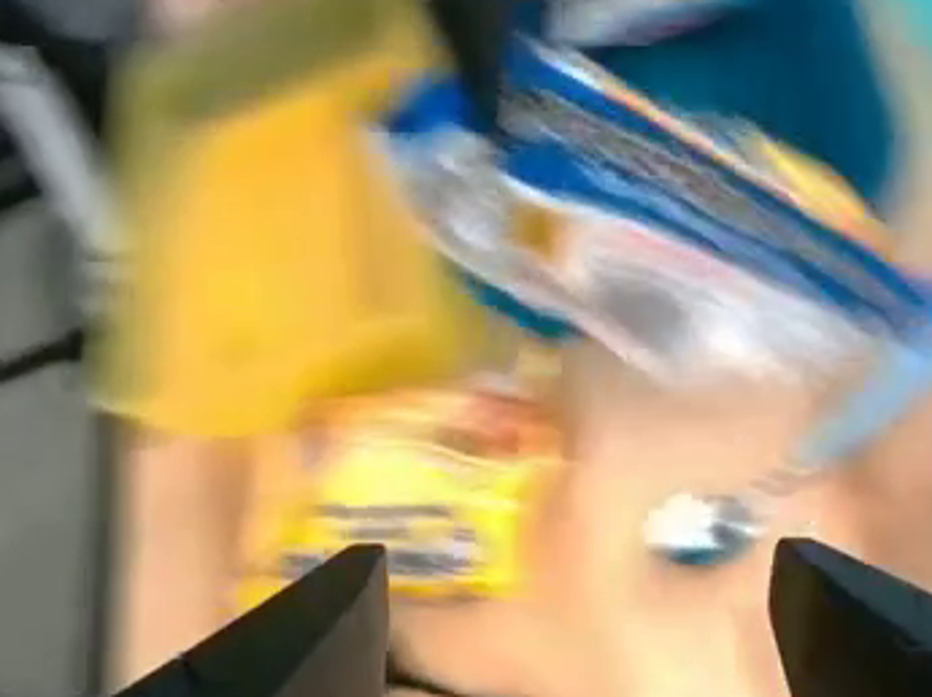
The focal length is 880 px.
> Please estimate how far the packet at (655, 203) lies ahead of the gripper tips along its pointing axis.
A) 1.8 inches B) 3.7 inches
B)
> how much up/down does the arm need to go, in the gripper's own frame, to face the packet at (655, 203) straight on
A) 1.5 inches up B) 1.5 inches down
A)
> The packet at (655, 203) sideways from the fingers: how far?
0.7 inches right
